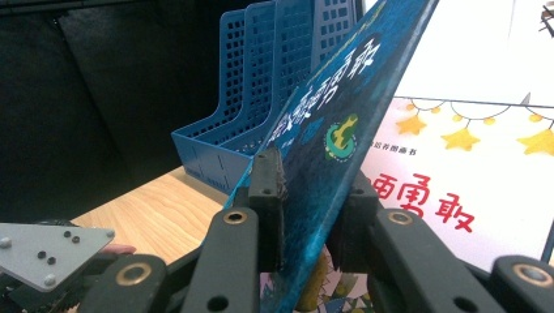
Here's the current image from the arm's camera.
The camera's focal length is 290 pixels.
**Tell me the distance from the viewpoint to the spot at pixel 187,174. Use mm. Answer in JSON.**
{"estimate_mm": 568}

**Tell me the distance from the viewpoint to the spot at pixel 190,69. Use mm. Answer in JSON.**
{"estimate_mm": 1282}

**Tell me the distance from the viewpoint to the spot at pixel 278,34. Use mm. Answer in JSON.**
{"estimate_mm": 459}

**Tell me the distance from the viewpoint to the spot at pixel 141,129. Use mm. Answer in JSON.**
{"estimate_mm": 1197}

